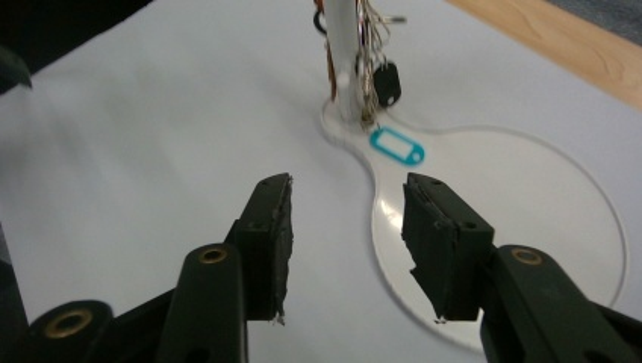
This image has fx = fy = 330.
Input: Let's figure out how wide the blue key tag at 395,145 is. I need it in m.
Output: 0.023
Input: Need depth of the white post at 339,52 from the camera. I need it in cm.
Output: 22.3
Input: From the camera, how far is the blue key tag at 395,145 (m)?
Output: 0.276
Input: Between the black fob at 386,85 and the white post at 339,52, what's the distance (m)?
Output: 0.070
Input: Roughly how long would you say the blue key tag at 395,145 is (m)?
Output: 0.047
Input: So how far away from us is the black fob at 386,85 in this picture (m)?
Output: 0.279
